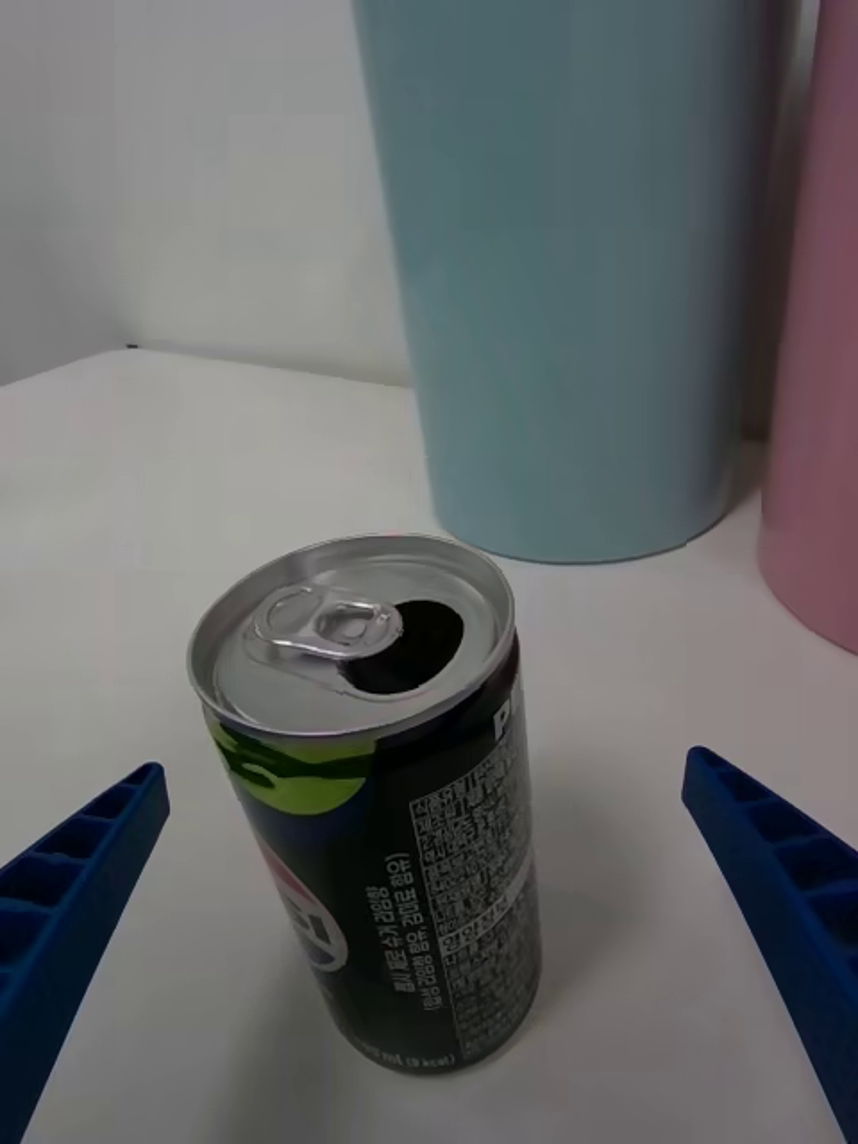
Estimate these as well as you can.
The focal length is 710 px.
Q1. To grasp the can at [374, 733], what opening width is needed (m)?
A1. Roughly 0.048 m

